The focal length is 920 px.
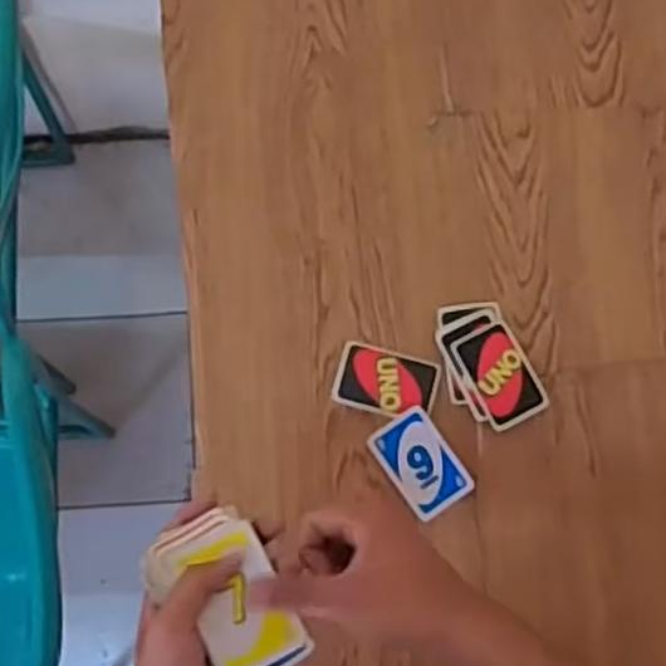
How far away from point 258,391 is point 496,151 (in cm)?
29.8

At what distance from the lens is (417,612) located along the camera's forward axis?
0.52 m

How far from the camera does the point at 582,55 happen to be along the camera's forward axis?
0.83 meters

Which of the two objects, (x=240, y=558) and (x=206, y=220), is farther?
(x=206, y=220)

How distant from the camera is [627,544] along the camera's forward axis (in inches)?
29.76

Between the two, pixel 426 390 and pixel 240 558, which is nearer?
pixel 240 558

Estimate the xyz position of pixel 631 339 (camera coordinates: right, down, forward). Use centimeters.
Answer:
(25.6, 0.6, 78.6)

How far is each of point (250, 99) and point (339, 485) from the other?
0.34 m

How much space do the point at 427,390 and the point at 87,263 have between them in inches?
31.47

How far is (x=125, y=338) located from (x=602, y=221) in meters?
0.85

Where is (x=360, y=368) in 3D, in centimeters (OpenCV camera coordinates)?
(2.3, 3.0, 77.7)

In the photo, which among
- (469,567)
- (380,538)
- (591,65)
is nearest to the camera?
(380,538)

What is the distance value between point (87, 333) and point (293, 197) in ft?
2.36

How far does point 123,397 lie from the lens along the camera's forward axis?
1437 millimetres

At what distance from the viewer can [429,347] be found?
783mm

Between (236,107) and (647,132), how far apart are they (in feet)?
1.21

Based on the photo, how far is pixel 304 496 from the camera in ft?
2.47

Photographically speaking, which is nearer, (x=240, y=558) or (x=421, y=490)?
(x=240, y=558)

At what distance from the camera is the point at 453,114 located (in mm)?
819

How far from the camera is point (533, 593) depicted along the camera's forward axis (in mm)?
749

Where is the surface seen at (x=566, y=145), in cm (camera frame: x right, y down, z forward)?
(20.8, -16.7, 82.0)

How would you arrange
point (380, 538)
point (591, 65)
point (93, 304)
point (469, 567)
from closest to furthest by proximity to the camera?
point (380, 538) < point (469, 567) < point (591, 65) < point (93, 304)

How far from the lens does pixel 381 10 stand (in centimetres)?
83.4
